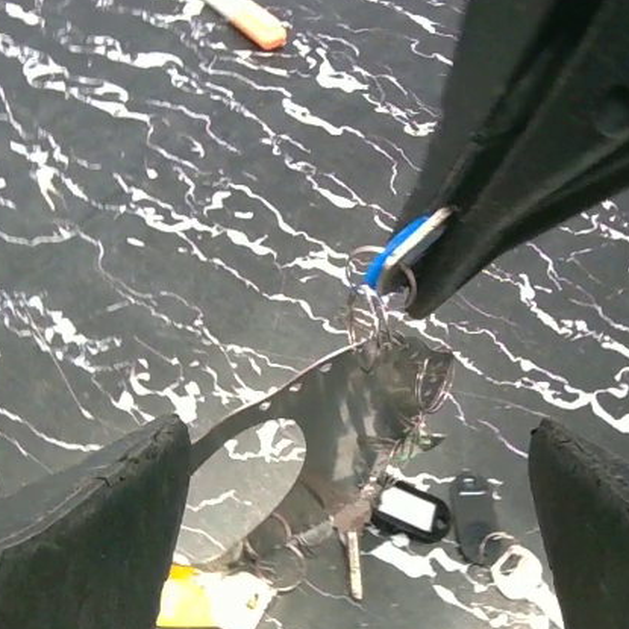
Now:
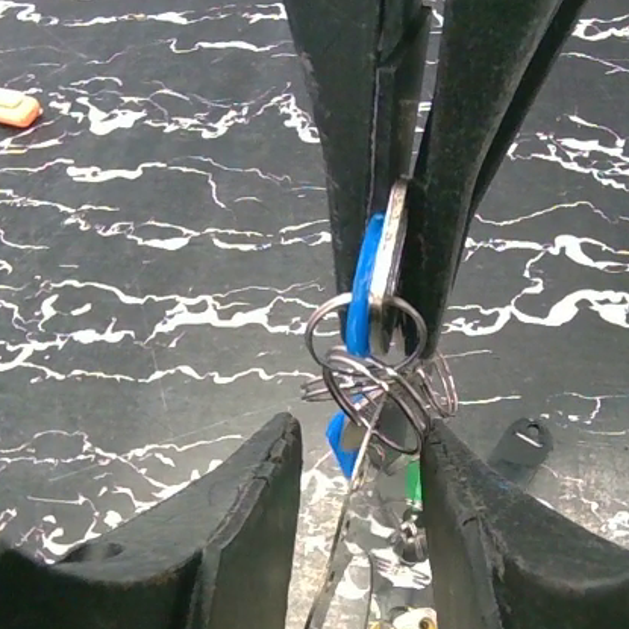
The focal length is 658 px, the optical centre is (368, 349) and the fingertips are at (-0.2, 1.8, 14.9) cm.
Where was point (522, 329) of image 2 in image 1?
[591, 418]
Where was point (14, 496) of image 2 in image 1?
[124, 330]
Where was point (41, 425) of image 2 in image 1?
[170, 287]
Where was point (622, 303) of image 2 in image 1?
out of view
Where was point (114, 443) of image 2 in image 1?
[220, 331]
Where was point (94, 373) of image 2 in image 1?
[230, 269]
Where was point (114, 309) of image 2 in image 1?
[270, 229]
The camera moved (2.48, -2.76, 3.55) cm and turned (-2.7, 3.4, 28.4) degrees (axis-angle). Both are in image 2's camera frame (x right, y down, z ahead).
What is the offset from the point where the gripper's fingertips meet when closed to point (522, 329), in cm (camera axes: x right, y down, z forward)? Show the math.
In image 1: (591, 418)
Lens distortion: small
With the camera's turn undone = (591, 418) rotated by (2.7, -3.4, -28.4) degrees = (548, 284)
Parallax in y = 284 − 329 = -45 px
Pixels from centre = 284 − 349 = -65 px
Depth = (focal length × move down − pixels from centre × move ahead) ÷ parallax = (658 × (-2.76) − (-65) × 3.55) ÷ (-45) = (-1816.08 − (-230.75)) ÷ (-45) = -1585.33 ÷ (-45) = 35.2 cm
Right of the camera = (x − centre x) × depth ÷ focal length = (522 − 368) × 35.2 ÷ 658 = 8.2 cm
Down from the camera = (y − centre y) × depth ÷ focal length = (329 − 349) × 35.2 ÷ 658 = -1.1 cm
Offset = (right, down, depth) − fingertips = (8.2, -1.1, 35.2) − (-0.2, 1.8, 14.9) = (8.4, -2.9, 20.3) cm
Would the fingertips close on that exact spot? no
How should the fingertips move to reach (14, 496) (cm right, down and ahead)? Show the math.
In image 1: (124, 330)
Lens distortion: small
With the camera's turn undone = (124, 330) rotated by (2.7, -3.4, -28.4) degrees = (94, 430)
Parallax in x = 94 − 14 = 80 px
Pixels from centre = 94 − 368 = -274 px
Depth = (focal length × move right − pixels from centre × move ahead) ÷ parallax = (658 × 2.48 − (-274) × 3.55) ÷ 80 = (1631.84 − (-972.7)) ÷ 80 = 2604.54 ÷ 80 = 32.6 cm
Right of the camera ≈ -17.8 cm
Down from the camera ≈ 7.4 cm
Offset = (right, down, depth) − fingertips = (-17.8, 7.4, 32.6) − (-0.2, 1.8, 14.9) = (-17.6, 5.6, 17.7) cm
Would the fingertips close on that exact spot? no
